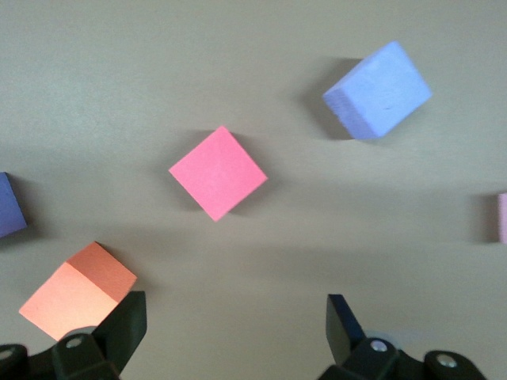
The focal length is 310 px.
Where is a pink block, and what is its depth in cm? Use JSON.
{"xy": [217, 173], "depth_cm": 26.1}
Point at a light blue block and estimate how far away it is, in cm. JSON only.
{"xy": [384, 89], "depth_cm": 26.3}
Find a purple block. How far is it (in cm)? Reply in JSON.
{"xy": [13, 222], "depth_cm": 29.6}
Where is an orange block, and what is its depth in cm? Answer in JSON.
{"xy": [92, 281], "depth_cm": 26.8}
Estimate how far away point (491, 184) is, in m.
0.35
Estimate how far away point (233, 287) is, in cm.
34.0
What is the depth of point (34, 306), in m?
0.27
